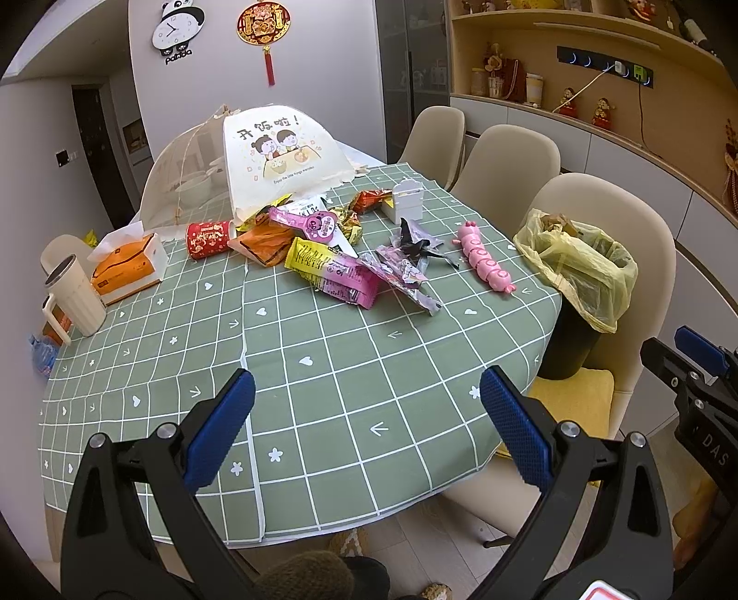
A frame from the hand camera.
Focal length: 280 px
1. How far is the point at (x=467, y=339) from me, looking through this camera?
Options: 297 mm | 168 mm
297 mm
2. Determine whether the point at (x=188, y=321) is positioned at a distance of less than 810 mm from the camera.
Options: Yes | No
Yes
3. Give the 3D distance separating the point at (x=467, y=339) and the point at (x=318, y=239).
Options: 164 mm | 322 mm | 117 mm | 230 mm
230 mm
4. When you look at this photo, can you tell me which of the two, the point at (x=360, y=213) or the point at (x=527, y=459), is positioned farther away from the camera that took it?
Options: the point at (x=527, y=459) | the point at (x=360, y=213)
the point at (x=360, y=213)
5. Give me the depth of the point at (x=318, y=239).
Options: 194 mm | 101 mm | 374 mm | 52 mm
374 mm
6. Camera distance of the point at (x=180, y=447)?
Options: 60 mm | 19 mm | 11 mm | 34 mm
60 mm
